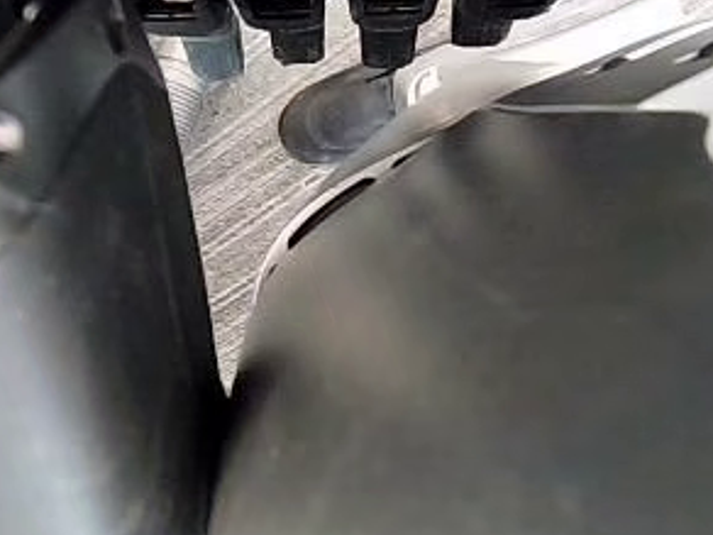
Q1. please estimate depth for the spot at <472, 345>
In cm, please. Leave out the unit.
A1. 9

Q2. quick check: the spot at <570, 194> or the spot at <533, 450> closer to cam?
A2. spot at <533, 450>

Q3. Checking: how far is the spot at <506, 282> from my camera right now in cm? Leave out the unit.
A3. 9

